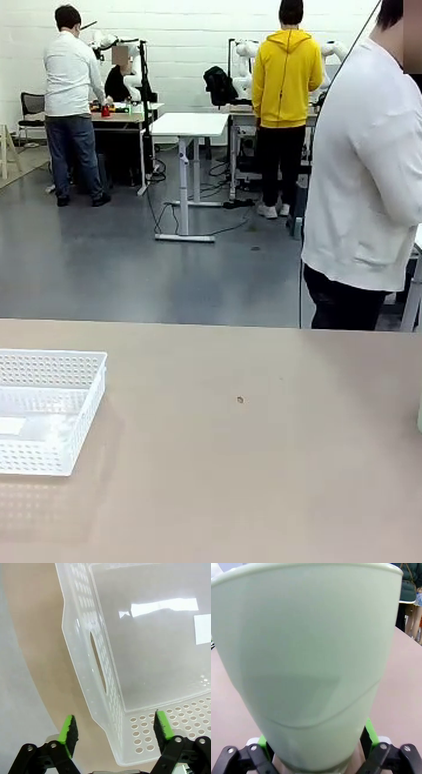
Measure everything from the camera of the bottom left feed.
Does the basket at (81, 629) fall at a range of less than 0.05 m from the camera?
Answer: Nope
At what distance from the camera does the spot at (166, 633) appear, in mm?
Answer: 166 mm
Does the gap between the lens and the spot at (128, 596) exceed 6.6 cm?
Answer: Yep
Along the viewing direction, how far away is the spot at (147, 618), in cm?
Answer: 16.1 cm
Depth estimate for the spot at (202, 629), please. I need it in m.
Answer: 0.162 m
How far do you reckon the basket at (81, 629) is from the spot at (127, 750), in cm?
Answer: 12.9 cm
